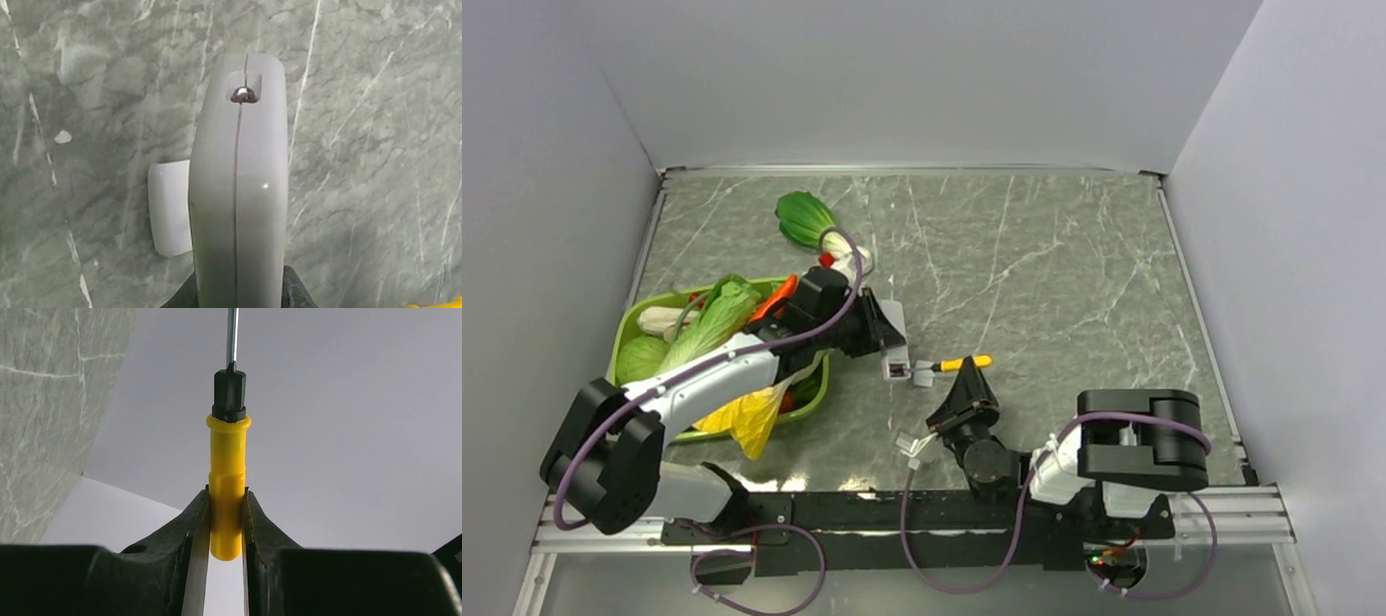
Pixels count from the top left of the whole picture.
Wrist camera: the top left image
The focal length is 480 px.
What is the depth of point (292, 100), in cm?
29.6
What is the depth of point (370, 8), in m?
0.327
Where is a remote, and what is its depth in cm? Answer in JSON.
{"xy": [237, 215], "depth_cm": 7.9}
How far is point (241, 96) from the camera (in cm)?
9.6
